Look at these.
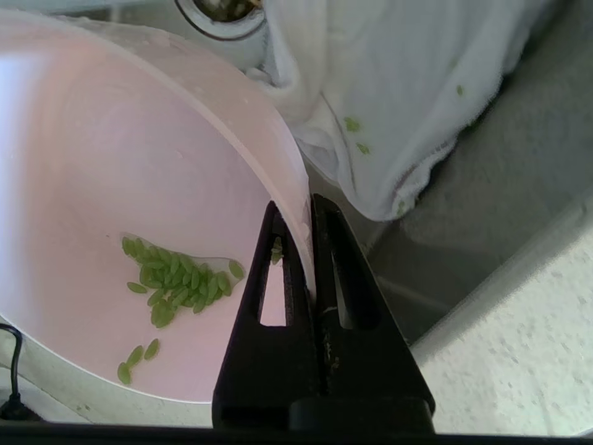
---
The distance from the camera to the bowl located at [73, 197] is 175 mm.
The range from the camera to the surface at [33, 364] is 489 mm.
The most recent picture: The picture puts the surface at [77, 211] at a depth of 177 mm.
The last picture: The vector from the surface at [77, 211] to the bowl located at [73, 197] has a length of 7 mm.
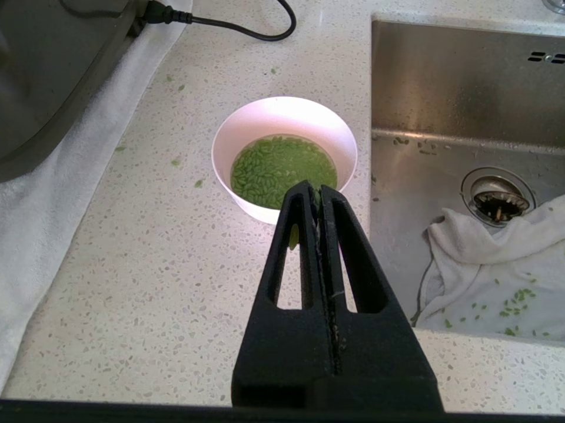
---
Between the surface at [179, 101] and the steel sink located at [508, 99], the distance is 512 mm.
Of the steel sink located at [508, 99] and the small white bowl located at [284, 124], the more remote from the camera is the steel sink.
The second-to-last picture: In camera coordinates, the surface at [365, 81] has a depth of 385 mm.
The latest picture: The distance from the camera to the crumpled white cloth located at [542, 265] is 532 mm.
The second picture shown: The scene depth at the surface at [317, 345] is 70 mm.
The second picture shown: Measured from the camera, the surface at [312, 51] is 468 mm away.
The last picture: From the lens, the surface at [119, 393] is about 270 mm away.
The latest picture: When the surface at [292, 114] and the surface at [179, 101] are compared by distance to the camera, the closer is the surface at [292, 114].
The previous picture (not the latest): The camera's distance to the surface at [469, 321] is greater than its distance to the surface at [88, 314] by 57 mm.
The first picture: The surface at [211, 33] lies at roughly 446 mm from the camera.
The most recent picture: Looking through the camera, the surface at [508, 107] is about 620 mm away.
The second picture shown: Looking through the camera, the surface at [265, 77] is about 446 mm away.
